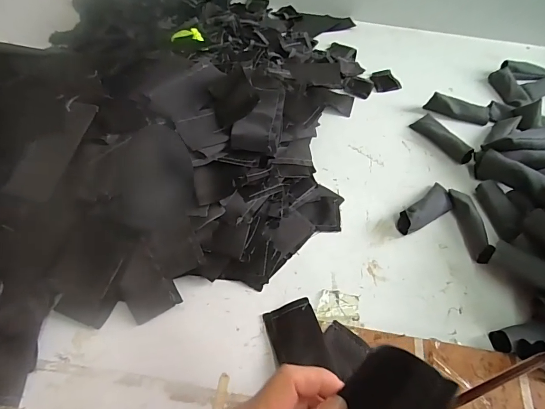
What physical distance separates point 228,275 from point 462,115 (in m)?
0.466

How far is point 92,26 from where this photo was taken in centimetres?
66.6

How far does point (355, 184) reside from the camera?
0.537 m

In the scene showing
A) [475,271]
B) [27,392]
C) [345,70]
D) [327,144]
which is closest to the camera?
[27,392]

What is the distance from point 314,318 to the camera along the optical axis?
0.410 meters

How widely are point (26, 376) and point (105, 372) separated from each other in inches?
2.91

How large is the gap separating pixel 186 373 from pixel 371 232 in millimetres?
280

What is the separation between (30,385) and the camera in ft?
1.235

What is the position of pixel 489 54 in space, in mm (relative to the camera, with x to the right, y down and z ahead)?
(433, -299, 722)

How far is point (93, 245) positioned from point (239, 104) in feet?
0.736

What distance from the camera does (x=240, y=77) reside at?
0.448m

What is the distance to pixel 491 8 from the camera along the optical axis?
0.860 meters

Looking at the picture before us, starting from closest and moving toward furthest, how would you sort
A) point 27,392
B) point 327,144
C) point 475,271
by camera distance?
point 27,392
point 475,271
point 327,144

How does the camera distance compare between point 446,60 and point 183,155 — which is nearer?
point 183,155

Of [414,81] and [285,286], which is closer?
[285,286]

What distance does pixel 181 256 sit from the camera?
0.416 meters

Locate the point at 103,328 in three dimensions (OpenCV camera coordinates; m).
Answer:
(-0.181, 0.132, 0.406)

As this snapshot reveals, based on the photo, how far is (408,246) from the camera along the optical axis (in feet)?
1.573

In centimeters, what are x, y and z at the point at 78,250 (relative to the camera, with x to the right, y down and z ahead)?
(-20.3, 4.9, 39.8)

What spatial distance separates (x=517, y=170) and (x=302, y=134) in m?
0.301

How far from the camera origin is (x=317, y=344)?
39.4 cm

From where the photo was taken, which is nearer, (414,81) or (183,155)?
(183,155)

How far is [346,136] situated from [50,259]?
1.443ft
